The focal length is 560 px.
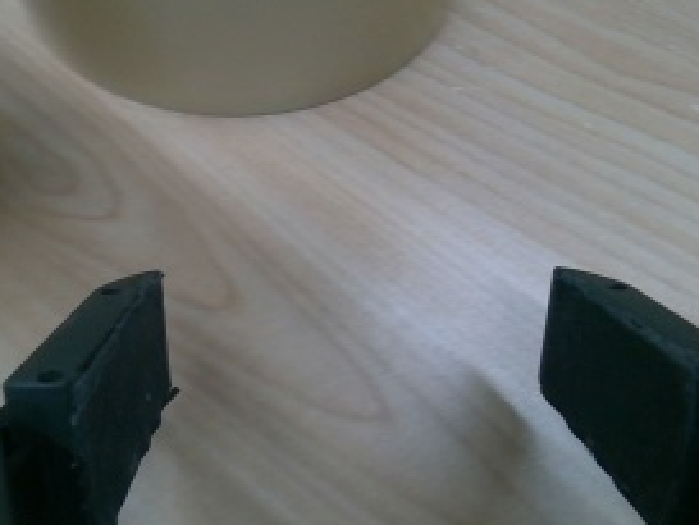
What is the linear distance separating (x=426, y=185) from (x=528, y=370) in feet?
0.16

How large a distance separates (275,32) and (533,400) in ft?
0.31

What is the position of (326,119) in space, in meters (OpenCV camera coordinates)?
(-0.006, -0.038, 0.147)

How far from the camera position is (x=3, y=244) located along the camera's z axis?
0.395 ft

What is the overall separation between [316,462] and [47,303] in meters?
0.07

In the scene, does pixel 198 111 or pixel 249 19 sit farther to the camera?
pixel 198 111

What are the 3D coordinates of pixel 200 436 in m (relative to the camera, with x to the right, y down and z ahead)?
(-0.029, 0.033, 0.105)

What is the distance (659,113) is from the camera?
0.16 metres

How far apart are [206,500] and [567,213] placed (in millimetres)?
104

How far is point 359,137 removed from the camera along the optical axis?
14.5cm

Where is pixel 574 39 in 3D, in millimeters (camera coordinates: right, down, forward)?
(66, -66, 170)

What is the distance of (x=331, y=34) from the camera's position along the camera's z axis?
0.13m

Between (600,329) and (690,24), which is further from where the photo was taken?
(690,24)

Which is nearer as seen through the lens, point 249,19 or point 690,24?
point 249,19

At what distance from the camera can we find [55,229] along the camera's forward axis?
124 millimetres

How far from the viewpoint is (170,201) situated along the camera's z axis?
0.426 ft

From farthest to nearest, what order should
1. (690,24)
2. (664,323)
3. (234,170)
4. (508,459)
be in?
(690,24), (234,170), (508,459), (664,323)

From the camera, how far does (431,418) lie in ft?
0.36

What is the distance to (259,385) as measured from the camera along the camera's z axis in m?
0.11

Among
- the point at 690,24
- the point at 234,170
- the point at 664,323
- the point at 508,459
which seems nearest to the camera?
the point at 664,323

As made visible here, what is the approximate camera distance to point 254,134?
0.467 ft

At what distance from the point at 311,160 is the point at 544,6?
95 millimetres

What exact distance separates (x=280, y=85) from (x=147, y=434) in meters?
0.09
